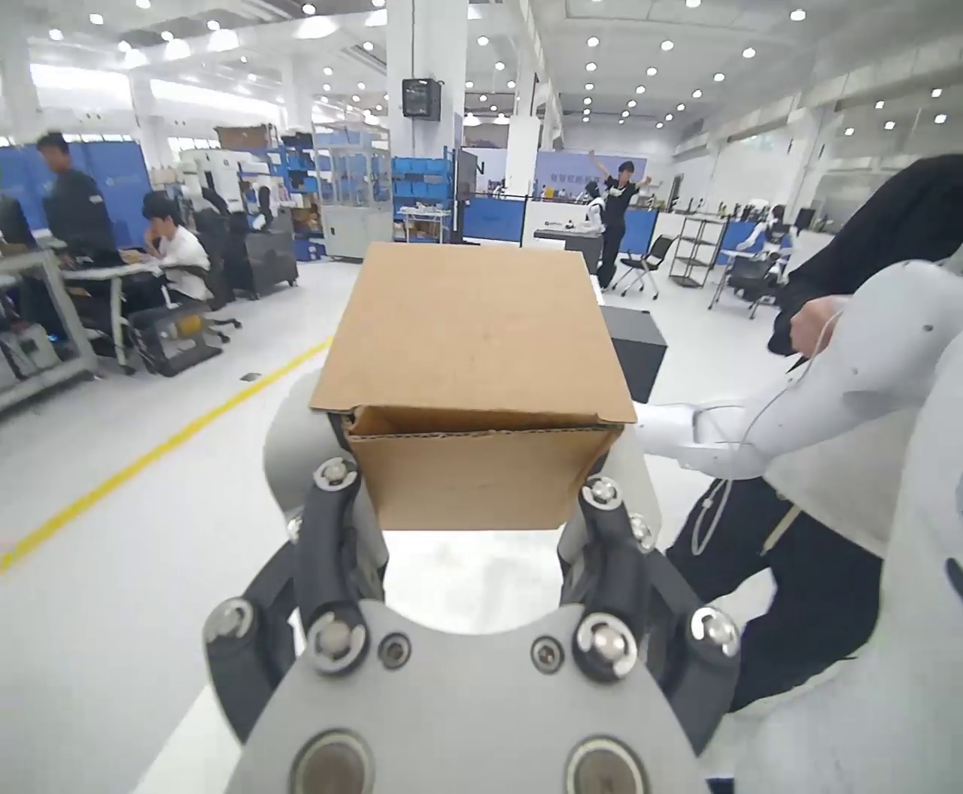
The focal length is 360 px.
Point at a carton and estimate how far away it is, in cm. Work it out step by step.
Location: (470, 346)
Opposite edges: (315, 387), (627, 387)
Size in pixels = 627 − 315 = 312 px
True size ≈ 8.5 cm
Distance = focal length × true size / size in pixels = 360 × 8.5 / 312 = 9.8 cm
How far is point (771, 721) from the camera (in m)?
0.36
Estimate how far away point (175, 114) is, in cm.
473.3
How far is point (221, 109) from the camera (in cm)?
519.6
